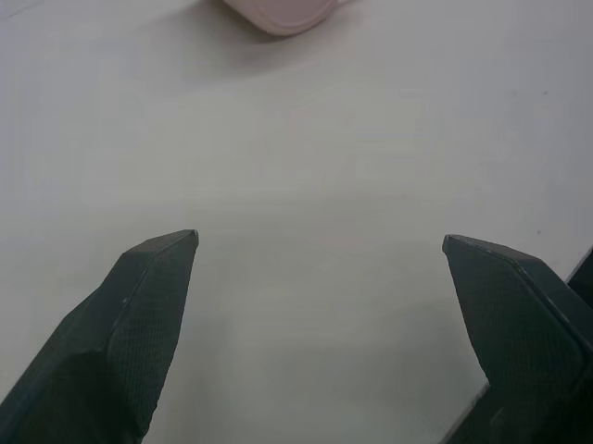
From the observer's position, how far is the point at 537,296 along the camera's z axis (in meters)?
0.06

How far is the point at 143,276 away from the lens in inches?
2.65

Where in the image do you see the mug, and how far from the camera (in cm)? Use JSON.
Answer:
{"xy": [278, 14], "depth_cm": 17.8}

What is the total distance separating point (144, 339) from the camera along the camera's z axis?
6.6 centimetres

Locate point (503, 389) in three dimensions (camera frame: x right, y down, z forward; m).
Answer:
(0.040, 0.032, 0.069)

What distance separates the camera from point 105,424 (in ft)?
0.19

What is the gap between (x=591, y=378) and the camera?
0.05 m

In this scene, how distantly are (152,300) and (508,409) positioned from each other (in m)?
0.07

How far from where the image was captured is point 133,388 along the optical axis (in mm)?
63

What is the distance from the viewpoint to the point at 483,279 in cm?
8.1

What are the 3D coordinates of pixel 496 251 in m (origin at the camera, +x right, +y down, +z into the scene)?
(0.044, 0.006, 0.079)

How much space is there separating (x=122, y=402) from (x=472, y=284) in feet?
0.25

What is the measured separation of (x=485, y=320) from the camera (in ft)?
0.26
